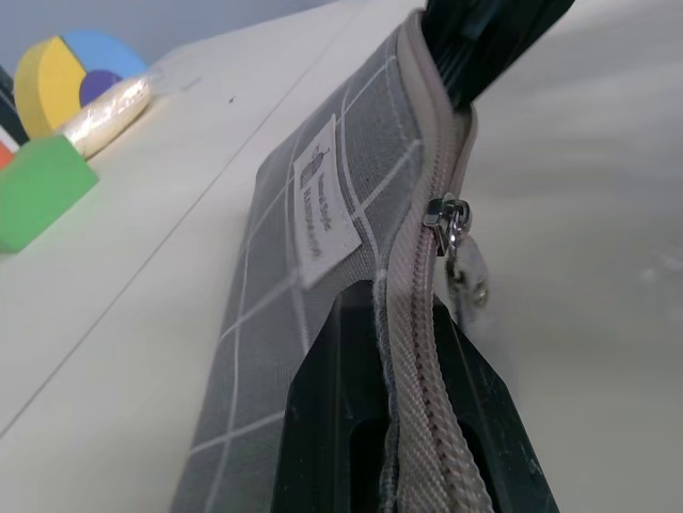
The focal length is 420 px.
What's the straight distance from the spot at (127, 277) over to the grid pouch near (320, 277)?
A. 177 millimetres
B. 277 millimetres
A.
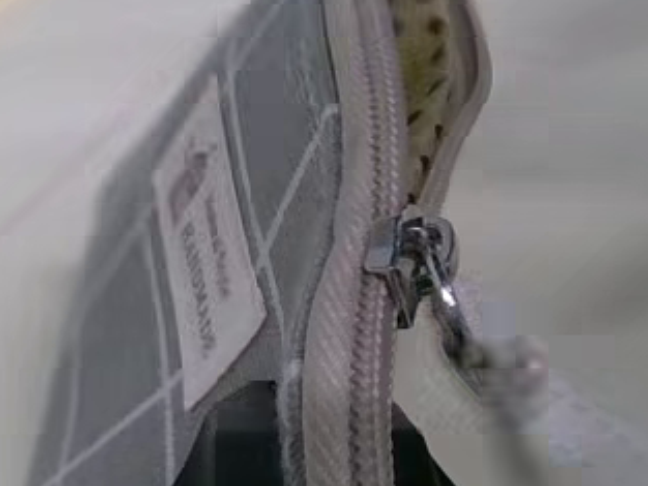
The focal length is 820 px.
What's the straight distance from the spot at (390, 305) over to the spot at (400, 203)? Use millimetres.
14 millimetres.
